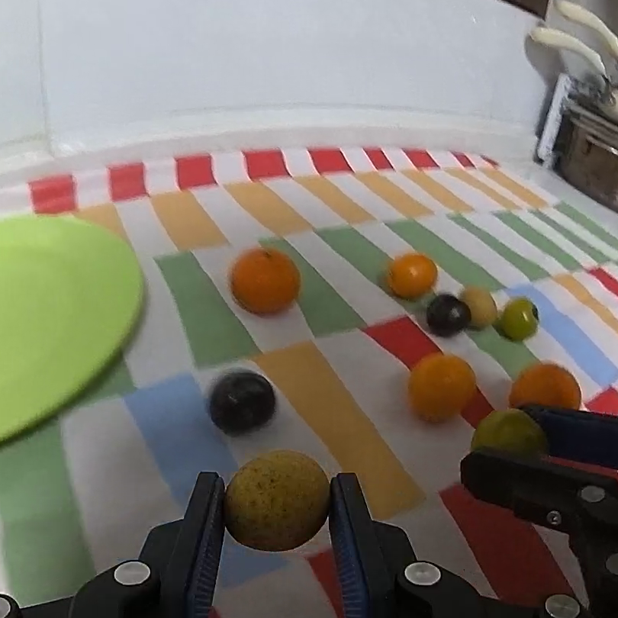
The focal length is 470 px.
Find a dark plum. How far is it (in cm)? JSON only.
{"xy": [242, 401], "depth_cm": 19.8}
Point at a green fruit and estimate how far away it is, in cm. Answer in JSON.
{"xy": [508, 434], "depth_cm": 15.0}
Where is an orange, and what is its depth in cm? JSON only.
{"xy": [545, 389], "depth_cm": 20.3}
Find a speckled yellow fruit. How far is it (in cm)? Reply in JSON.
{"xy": [277, 500], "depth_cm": 11.0}
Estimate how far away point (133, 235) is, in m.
0.333
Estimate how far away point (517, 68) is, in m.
0.520
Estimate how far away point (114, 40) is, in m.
0.314
